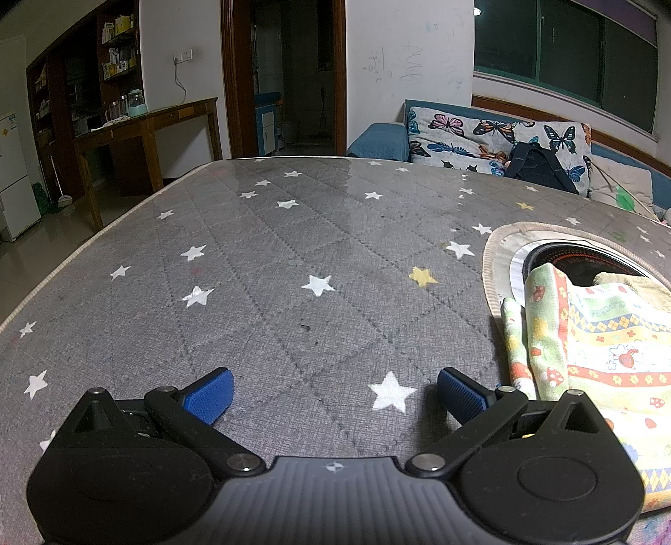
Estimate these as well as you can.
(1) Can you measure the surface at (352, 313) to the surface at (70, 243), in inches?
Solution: 104.6in
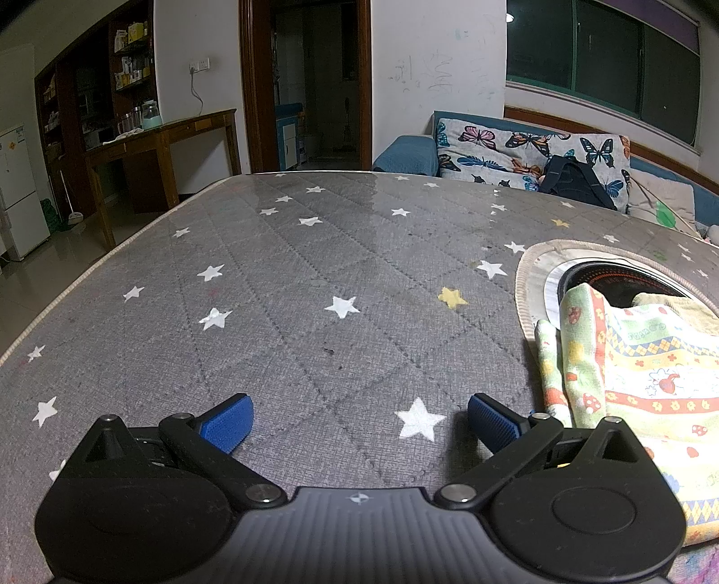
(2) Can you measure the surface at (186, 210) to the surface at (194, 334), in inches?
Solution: 11.6in
